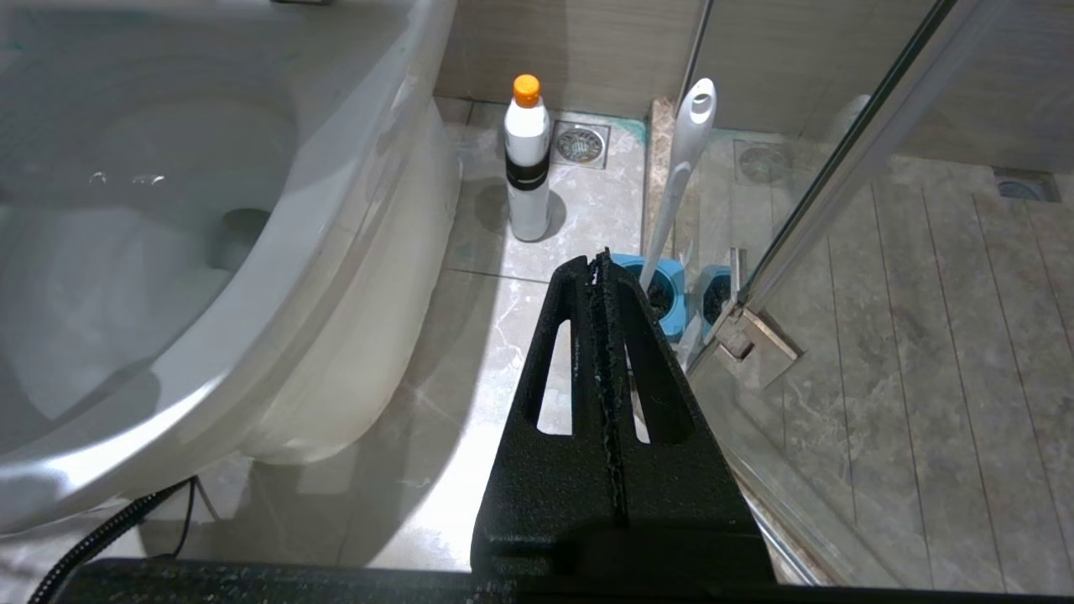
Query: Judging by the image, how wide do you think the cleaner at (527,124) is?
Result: 5.4 cm
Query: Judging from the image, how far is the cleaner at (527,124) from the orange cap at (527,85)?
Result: 4.4 cm
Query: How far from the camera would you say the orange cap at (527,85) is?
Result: 62.7 cm
